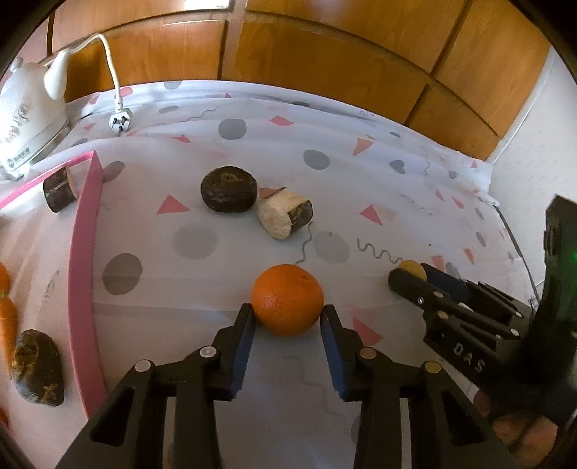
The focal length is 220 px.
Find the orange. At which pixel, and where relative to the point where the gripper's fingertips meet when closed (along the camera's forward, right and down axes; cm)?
(287, 304), offset (-2.9, 0.1, -1.0)

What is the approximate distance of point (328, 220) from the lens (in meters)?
0.187

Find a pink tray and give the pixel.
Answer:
[84, 252]

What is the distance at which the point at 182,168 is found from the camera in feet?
0.565

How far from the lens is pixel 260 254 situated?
0.149 meters

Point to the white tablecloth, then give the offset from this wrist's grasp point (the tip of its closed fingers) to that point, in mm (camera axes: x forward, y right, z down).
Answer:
(360, 172), offset (110, 88, -127)

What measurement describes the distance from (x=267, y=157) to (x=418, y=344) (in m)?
0.219

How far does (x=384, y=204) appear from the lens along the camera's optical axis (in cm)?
22.3

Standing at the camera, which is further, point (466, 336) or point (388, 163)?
point (388, 163)

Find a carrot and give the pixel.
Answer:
[7,318]

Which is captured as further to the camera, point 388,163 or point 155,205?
point 388,163

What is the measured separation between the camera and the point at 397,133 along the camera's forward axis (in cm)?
35.4

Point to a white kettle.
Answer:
[25, 119]

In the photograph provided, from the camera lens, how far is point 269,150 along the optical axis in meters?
0.218

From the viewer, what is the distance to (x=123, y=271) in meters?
0.113

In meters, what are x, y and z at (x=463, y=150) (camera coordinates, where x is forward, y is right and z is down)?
(0.416, 0.490, -0.280)

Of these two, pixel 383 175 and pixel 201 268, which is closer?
pixel 201 268

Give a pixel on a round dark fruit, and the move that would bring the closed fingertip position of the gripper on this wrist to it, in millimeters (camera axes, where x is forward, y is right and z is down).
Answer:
[228, 192], offset (19, -40, -76)

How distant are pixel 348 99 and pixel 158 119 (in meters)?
0.325

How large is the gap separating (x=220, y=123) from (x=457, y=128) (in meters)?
0.547

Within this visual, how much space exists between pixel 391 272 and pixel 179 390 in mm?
158

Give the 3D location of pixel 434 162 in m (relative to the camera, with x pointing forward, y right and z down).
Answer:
(0.281, 0.242, -0.144)

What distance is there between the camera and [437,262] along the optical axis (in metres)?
0.197
